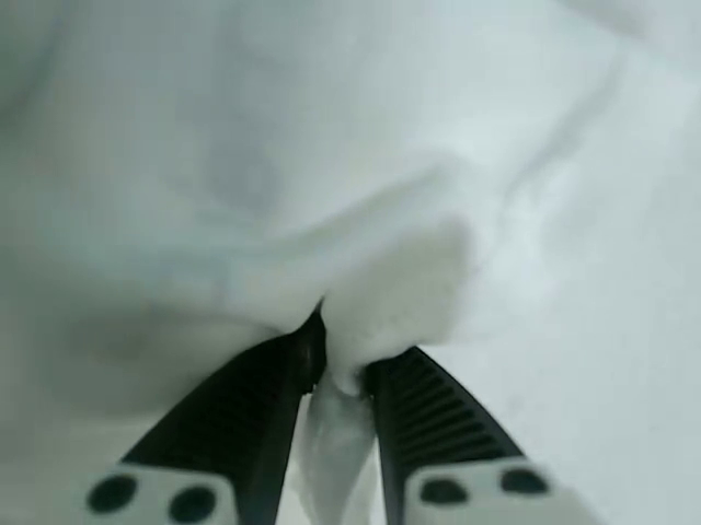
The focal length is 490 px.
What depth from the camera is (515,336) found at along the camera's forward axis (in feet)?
0.445

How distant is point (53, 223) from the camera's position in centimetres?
12.4

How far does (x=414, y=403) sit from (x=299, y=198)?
0.059m

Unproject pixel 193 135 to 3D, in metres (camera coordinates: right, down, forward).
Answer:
(-0.042, -0.032, 0.123)

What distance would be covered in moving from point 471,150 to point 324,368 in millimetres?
73

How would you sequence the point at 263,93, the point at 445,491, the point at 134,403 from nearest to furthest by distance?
the point at 445,491
the point at 263,93
the point at 134,403

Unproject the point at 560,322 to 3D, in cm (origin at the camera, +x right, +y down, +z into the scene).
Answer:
(5.1, 1.5, 12.9)

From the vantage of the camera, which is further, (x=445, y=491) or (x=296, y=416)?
(x=296, y=416)

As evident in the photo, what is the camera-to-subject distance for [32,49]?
0.112 meters

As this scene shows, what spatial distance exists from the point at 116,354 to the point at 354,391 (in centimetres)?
6.7

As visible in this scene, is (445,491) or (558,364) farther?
(558,364)

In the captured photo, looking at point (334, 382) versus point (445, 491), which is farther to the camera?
point (334, 382)

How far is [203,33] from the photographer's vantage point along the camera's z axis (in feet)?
0.375

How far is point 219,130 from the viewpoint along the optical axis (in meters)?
0.123

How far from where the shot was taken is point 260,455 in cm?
9.6

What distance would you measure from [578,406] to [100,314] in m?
0.133

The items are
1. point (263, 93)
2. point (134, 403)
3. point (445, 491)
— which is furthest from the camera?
point (134, 403)

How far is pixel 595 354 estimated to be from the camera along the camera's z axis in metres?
0.132

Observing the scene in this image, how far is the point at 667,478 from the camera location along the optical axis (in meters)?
0.149

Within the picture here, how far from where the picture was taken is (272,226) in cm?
13.1

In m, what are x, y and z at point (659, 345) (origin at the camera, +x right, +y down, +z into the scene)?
(0.078, 0.021, 0.129)

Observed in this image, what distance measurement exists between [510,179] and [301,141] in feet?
0.185

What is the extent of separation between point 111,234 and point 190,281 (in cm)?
2.3
